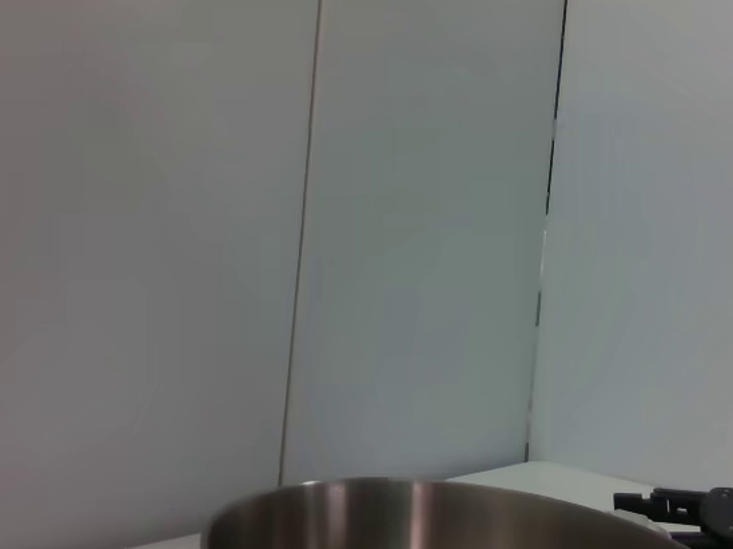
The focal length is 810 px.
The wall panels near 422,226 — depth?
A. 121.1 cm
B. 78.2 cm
B.
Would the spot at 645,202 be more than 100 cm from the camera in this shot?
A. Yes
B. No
B.
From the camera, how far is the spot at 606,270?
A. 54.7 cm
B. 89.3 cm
B.
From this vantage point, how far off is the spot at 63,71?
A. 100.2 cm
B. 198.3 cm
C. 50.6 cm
C.
